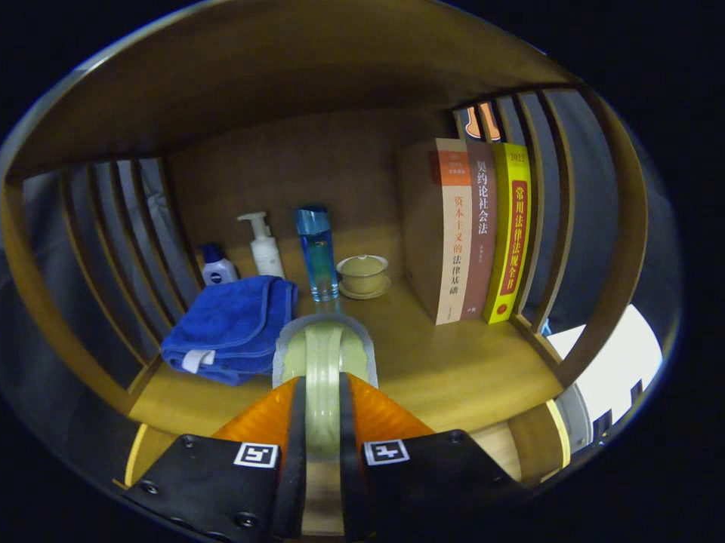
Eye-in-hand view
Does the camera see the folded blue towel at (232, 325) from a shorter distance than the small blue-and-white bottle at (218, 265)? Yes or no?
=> yes
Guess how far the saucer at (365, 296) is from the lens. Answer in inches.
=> roughly 16.4 inches
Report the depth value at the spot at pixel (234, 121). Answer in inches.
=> roughly 11.2 inches
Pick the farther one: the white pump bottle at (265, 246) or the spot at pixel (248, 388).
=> the white pump bottle at (265, 246)
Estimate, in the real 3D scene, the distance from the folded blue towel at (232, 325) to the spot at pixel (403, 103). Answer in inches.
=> roughly 18.8 inches
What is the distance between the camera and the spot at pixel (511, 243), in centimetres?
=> roughly 27.0 centimetres
